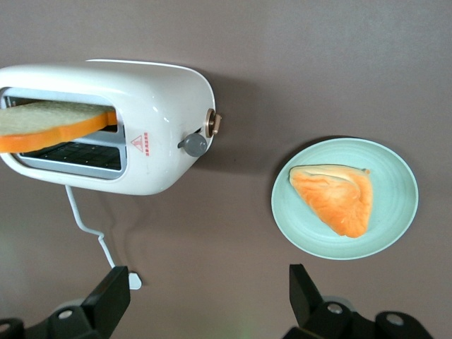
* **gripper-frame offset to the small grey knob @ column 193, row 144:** 2.6 cm left / 6.3 cm up / 12.4 cm forward
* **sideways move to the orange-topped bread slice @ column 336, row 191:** 15.4 cm right
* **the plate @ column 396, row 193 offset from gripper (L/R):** 24.9 cm right
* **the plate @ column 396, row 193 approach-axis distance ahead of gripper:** 23.5 cm
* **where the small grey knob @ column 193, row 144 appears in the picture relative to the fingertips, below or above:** above
